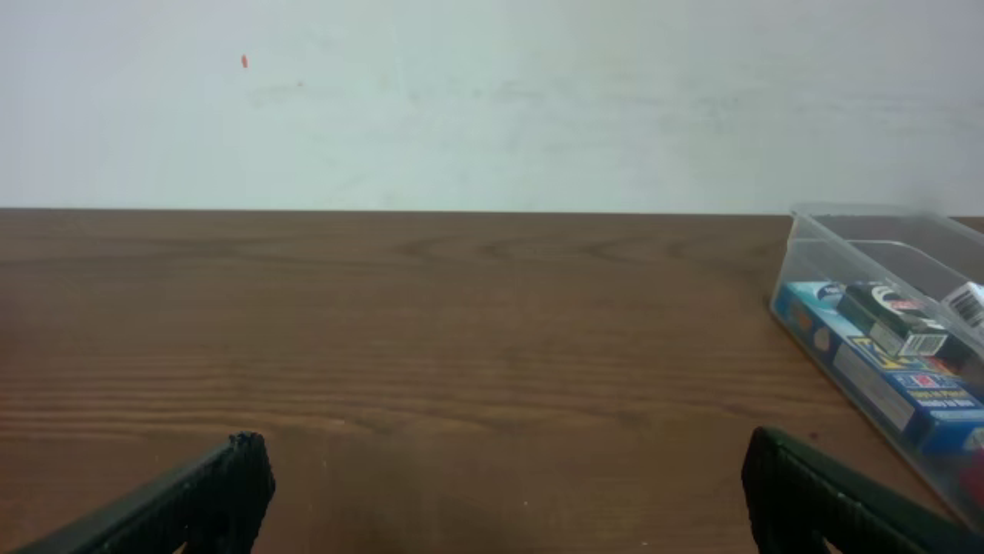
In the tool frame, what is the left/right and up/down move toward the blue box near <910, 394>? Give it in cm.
26.5cm to the right, 13.4cm down

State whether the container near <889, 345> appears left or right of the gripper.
right

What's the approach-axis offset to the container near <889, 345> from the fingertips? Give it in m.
about 0.223m

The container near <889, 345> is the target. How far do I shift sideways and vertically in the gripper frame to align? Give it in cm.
27.8cm to the right, 12.4cm down

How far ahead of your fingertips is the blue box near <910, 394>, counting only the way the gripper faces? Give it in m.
about 0.181m

